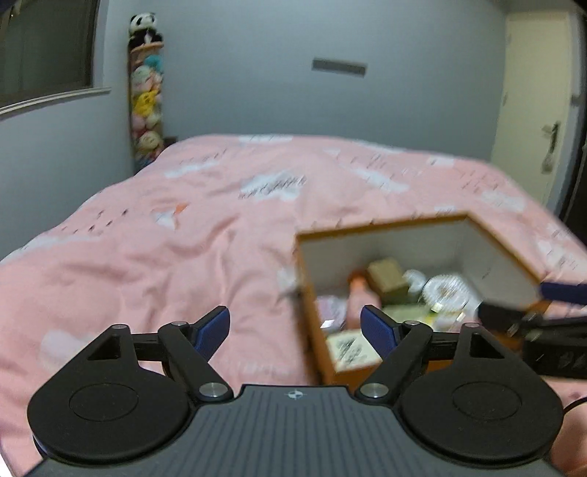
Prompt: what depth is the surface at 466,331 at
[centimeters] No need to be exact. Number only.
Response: 8

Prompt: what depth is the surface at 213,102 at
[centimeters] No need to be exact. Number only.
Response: 182

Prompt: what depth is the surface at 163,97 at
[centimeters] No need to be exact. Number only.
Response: 174

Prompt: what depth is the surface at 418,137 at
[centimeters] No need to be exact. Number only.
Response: 201

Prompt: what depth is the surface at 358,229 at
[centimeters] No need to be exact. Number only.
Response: 37

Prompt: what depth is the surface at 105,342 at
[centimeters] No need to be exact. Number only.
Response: 7

